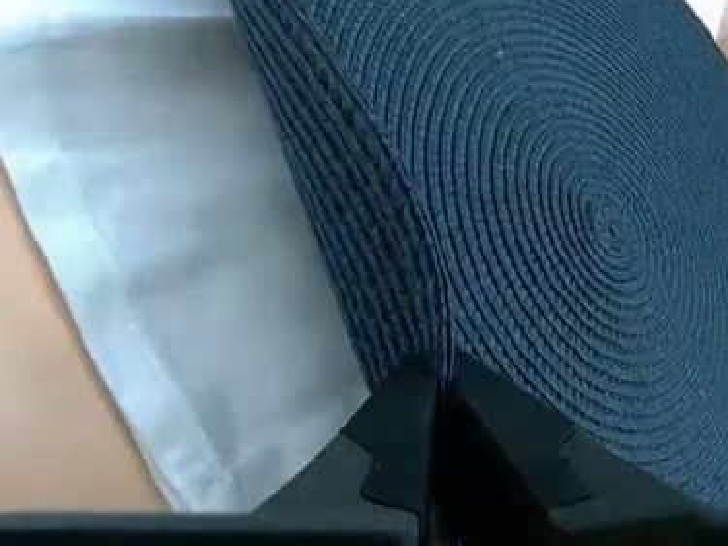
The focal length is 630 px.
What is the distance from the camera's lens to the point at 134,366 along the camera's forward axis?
0.447ft

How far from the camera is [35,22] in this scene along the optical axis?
14.3 cm

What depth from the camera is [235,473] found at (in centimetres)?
14.0

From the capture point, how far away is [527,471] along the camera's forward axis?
0.207 feet

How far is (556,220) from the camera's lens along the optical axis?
0.172 m

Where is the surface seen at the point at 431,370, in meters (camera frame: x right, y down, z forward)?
(0.010, 0.014, 0.093)

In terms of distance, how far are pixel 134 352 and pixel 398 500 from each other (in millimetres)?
95

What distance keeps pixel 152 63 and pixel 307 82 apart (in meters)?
0.050

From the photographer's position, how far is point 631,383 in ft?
0.570

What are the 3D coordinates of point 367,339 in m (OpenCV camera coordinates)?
(0.001, 0.012, 0.118)

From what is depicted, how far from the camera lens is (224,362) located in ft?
0.476

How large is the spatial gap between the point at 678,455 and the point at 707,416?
0.079 ft

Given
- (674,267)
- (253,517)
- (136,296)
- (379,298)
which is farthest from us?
(674,267)

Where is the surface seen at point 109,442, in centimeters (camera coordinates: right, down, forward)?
(-5.3, 3.5, 13.1)

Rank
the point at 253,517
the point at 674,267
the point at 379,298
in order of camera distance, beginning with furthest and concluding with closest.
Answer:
the point at 674,267 → the point at 379,298 → the point at 253,517

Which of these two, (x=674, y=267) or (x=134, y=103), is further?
(x=674, y=267)

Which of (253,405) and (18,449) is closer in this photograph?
(18,449)

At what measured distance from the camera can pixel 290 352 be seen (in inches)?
6.05

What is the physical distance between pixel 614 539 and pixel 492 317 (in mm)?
106

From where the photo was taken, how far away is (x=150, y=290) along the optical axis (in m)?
0.141

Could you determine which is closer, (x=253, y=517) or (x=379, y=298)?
(x=253, y=517)
